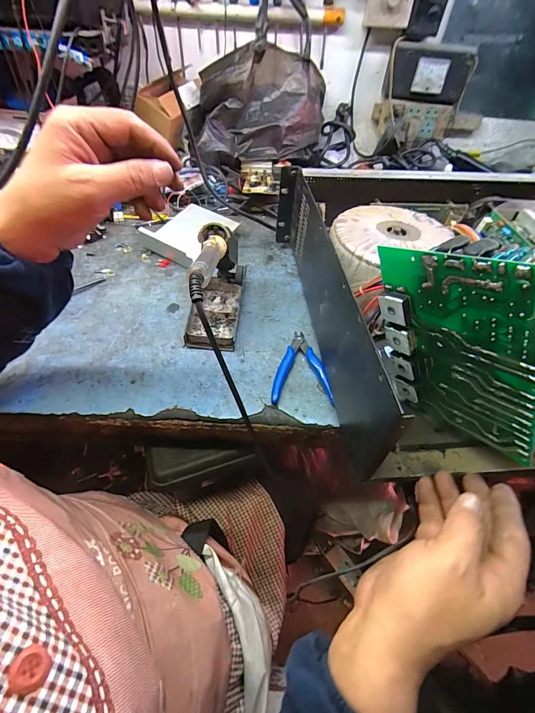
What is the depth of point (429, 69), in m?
0.734
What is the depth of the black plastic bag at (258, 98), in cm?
74.8
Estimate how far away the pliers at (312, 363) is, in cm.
45.4
